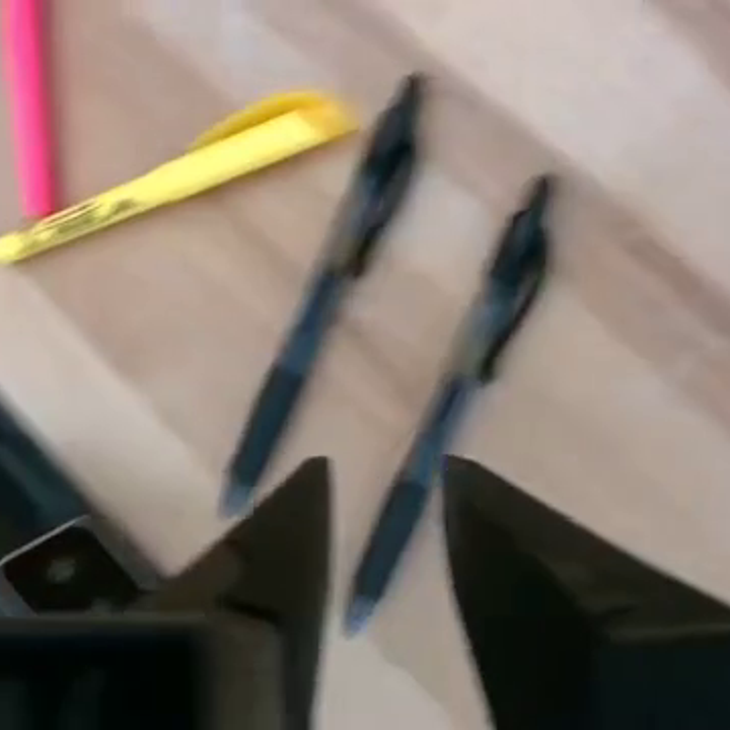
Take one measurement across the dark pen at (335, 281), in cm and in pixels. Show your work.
Physical size: about 13.2 cm
Endpoints: (230, 513), (422, 90)
Size in pixels = sqrt((422 - 230)^2 + (513 - 90)^2) = 465 px
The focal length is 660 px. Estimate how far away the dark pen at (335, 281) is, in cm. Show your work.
Depth = focal length * physical size / size in pixels = 660 * 13.2 / 465 = 18.7 cm
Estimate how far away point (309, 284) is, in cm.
18.5
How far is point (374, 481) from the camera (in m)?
0.187
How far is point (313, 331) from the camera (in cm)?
18.6
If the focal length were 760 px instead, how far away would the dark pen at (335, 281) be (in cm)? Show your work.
Depth = focal length * physical size / size in pixels = 760 * 13.2 / 465 = 21.6 cm
